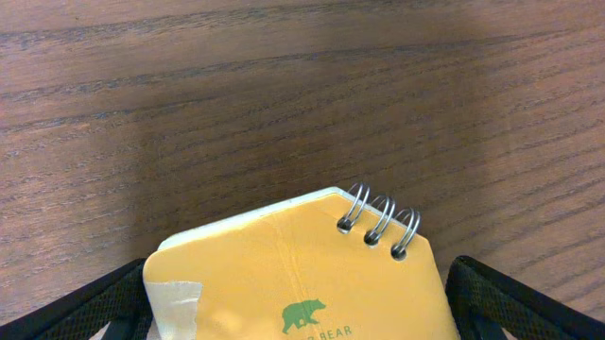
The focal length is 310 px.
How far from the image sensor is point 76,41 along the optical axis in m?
0.10

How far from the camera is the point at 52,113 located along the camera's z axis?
0.10 metres

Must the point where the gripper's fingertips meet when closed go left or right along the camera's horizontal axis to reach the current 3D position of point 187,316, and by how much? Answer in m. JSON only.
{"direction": "left", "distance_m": 0.028}

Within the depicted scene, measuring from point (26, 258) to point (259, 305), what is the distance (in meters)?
0.08

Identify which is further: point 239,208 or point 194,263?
point 239,208

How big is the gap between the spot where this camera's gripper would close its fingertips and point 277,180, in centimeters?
3.2

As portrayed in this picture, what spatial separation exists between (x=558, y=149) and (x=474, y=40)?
4.8 centimetres

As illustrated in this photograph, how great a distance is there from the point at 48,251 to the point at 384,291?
0.10 metres

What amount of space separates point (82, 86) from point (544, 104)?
0.509 ft

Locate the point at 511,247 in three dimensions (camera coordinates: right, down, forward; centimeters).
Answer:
(7.4, 2.8, 10.6)

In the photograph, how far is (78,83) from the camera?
0.319 ft

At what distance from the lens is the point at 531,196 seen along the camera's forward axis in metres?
0.11

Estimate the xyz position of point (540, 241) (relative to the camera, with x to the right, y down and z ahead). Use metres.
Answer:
(0.084, 0.025, 0.106)

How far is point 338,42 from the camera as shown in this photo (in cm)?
10.2

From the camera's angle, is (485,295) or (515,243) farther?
(515,243)

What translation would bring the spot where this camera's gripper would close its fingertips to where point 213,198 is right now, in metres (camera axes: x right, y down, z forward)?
(-0.028, -0.025, 0.005)

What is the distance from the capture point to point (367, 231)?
0.08 metres

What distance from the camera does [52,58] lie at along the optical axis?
9.7 centimetres

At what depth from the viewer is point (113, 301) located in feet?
0.25

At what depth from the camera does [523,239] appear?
0.11 metres

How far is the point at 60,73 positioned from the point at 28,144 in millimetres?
25

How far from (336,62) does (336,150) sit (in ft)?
0.10

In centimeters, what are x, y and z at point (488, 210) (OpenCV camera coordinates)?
(6.5, 1.4, 10.5)

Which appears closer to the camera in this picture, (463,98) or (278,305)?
(278,305)
